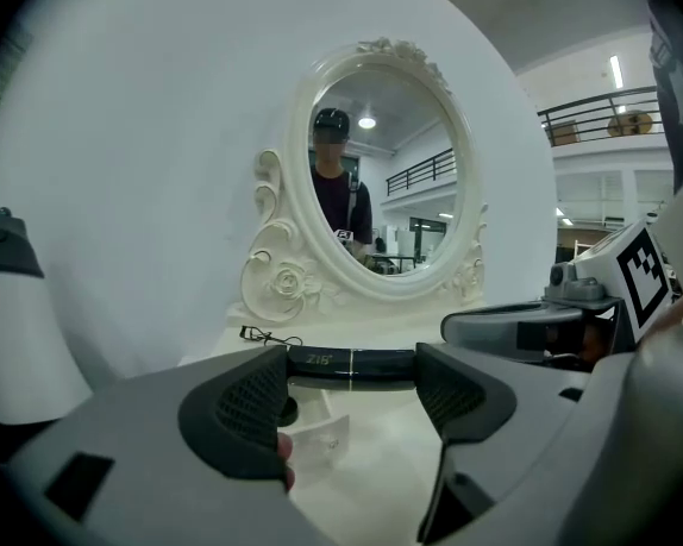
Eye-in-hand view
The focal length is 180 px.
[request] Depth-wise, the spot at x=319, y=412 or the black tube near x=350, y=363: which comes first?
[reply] The black tube near x=350, y=363.
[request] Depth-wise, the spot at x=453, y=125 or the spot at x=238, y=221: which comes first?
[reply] The spot at x=238, y=221.
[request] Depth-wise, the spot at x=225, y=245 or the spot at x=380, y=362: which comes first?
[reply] The spot at x=380, y=362.
